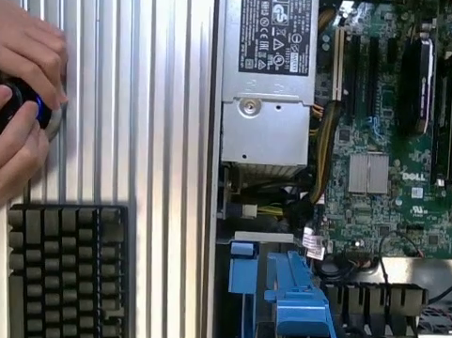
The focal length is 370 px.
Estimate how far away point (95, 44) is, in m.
0.42
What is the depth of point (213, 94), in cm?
26.2
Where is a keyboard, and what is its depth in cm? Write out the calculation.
Position in the image: (69, 258)
Edge pixels: (10, 323), (126, 321)
Apparent span = sqrt((126 - 10)^2 + (323 - 321)^2) = 116 px
Physical span ≈ 12.1 cm
Distance = focal length * physical span / apparent span = 370 * 12.1 / 116 = 38.6 cm
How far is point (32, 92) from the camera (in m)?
0.38
